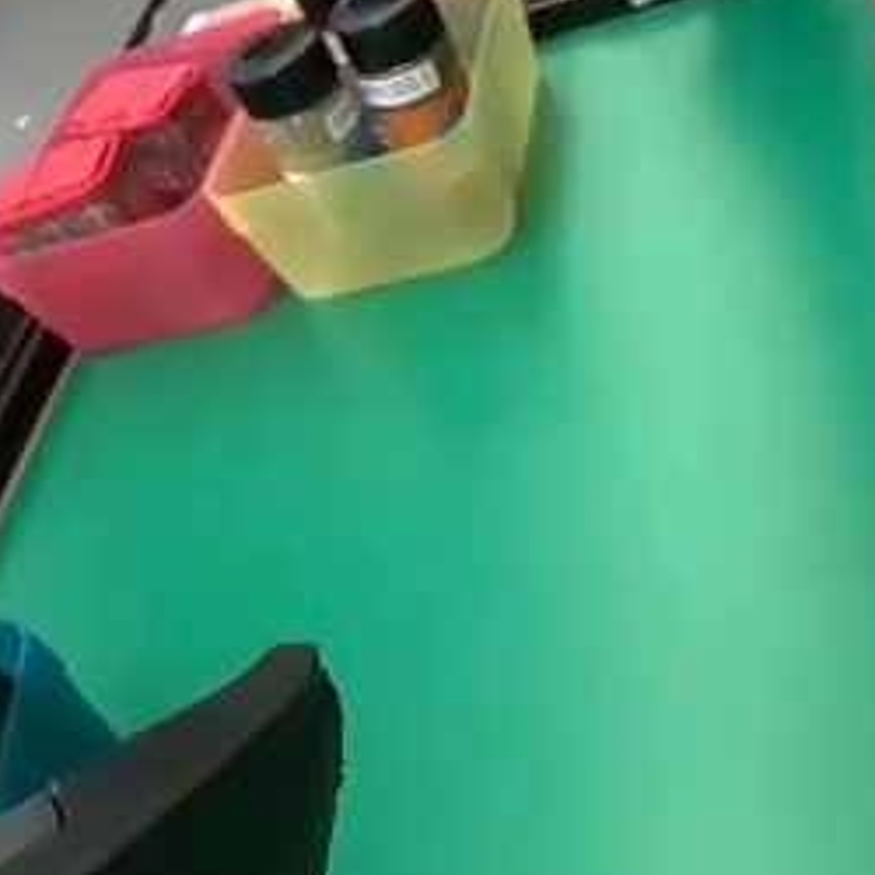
Planning a pinch grasp: is the dark lid near (285, 75) narrower than the 1 inch finger gap?
No
Find the depth of the dark lid near (285, 75). No need to be exact. Reply in plain English.
Measured from the camera, the dark lid near (285, 75) is 18 inches away.
